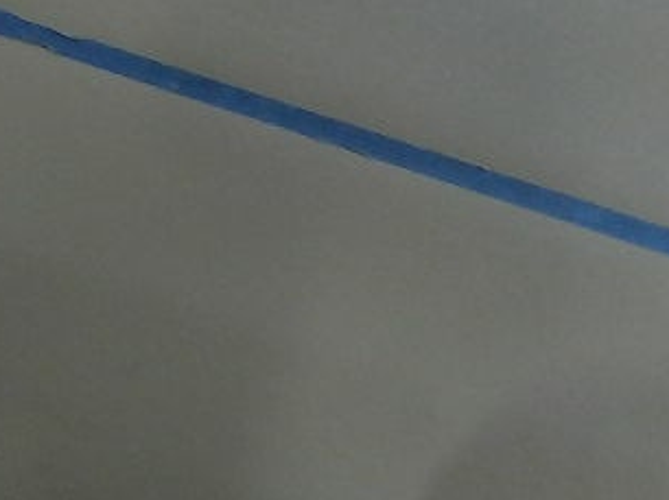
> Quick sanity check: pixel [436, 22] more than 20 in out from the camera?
no
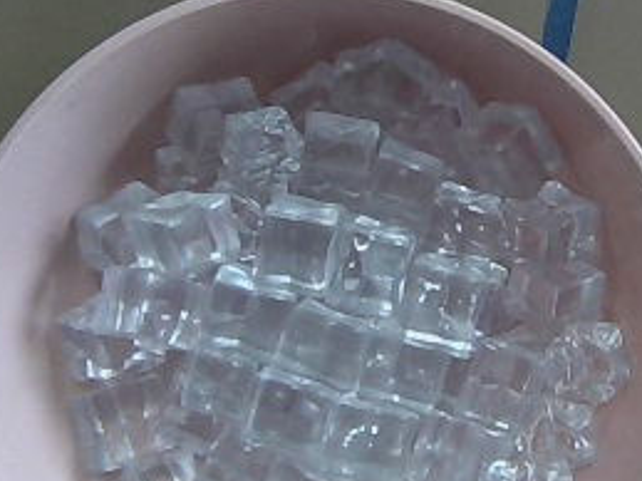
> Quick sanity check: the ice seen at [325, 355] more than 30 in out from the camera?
no
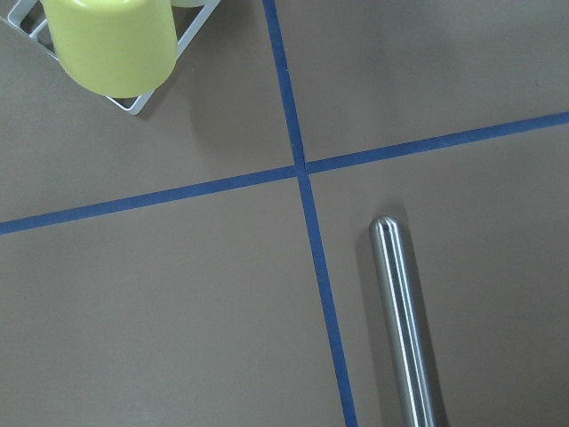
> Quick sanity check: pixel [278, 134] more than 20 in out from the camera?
no
